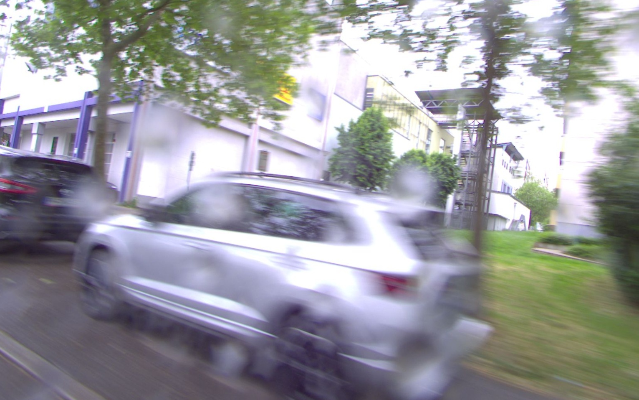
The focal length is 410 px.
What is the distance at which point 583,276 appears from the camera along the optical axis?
11.7 metres

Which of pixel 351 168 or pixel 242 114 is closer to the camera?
pixel 242 114

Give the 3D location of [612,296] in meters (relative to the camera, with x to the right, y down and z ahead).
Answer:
(7.19, 2.26, 9.61)

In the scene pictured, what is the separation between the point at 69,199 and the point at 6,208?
785 millimetres

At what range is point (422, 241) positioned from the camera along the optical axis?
2706 mm

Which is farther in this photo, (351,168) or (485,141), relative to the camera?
(351,168)

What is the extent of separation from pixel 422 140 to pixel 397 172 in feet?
47.0

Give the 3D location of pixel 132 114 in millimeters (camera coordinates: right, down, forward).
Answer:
(-9481, -4182, 21680)

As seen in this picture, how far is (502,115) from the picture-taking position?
5.38 meters

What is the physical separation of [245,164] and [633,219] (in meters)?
21.1

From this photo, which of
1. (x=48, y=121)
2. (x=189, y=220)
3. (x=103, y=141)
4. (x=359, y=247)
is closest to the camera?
(x=359, y=247)

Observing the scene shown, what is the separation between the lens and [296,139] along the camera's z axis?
96.2 ft

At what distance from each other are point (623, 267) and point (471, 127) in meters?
4.52

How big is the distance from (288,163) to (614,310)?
76.7 feet

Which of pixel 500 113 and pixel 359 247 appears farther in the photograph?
pixel 500 113

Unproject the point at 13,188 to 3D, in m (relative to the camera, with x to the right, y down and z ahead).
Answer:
(-4.23, -0.15, 6.03)

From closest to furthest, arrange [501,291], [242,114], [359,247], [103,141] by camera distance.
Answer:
[359,247] < [501,291] < [103,141] < [242,114]

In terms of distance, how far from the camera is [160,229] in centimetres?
391

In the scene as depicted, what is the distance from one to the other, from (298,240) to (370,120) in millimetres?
28451

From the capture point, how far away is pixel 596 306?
8176mm

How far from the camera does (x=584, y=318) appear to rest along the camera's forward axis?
21.7 ft

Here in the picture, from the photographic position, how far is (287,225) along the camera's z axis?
3.14m

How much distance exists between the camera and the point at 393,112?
803 cm
